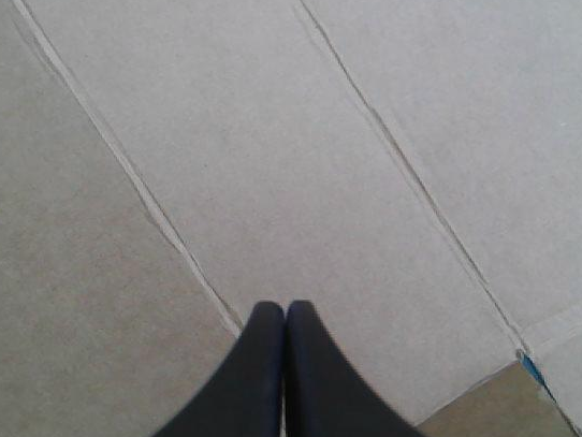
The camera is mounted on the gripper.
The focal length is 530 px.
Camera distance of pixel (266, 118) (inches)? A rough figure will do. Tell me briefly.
Pixel (266, 118) lies at roughly 9 inches from the camera.

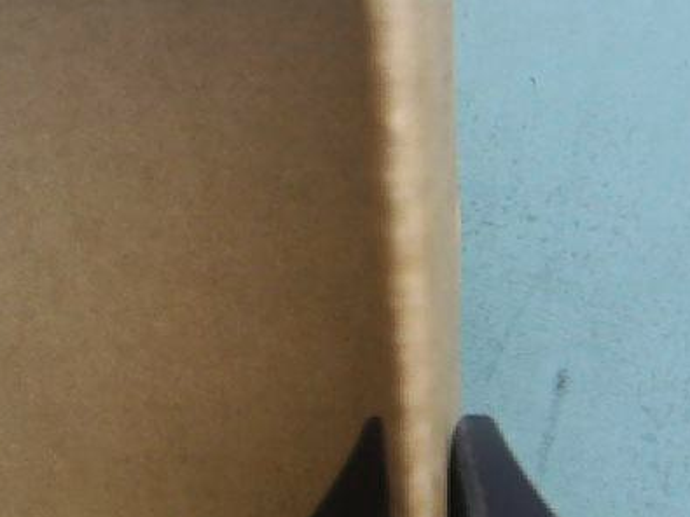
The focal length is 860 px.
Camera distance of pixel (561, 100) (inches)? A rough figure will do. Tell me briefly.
Pixel (561, 100) lies at roughly 16 inches from the camera.

